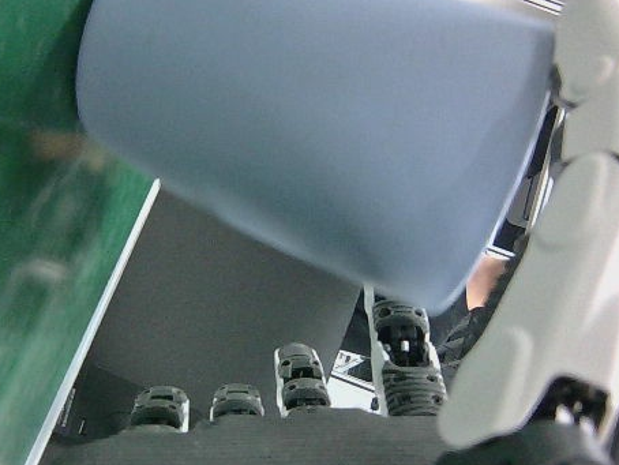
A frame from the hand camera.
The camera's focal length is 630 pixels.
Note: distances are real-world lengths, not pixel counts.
Operator: Distance from the spot at pixel [352, 134] to the spot at pixel [47, 267]? Roughly is fine.
Robot: 4 inches
Operator: How much distance lies between the spot at pixel [511, 293] and the spot at pixel [137, 15], point to point? Roughly is fine.
Robot: 3 inches
Operator: Quick one: depth of the spot at pixel [250, 127]? Roughly is fine.
Robot: 5 inches
